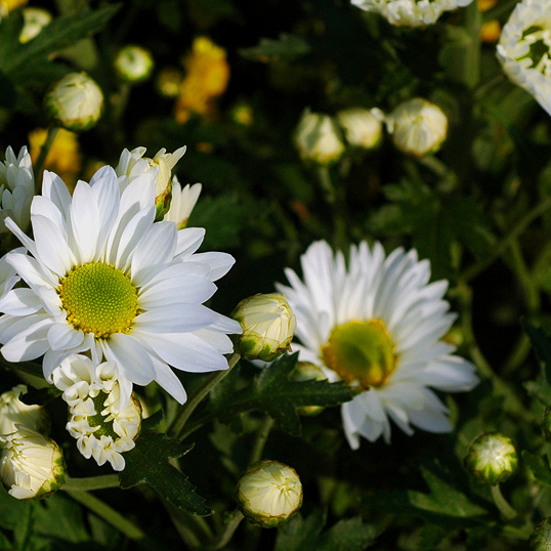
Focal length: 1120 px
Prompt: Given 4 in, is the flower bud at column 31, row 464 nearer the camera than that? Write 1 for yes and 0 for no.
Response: 0

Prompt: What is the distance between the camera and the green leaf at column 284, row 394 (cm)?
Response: The depth is 21.9 cm.

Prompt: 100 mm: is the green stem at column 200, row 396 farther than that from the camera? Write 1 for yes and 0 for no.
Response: 1

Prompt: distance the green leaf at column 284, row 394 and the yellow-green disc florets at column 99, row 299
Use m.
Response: ~0.044 m

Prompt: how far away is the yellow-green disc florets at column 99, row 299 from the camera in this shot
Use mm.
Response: I'd estimate 198 mm.

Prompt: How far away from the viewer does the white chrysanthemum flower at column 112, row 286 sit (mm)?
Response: Close to 201 mm.

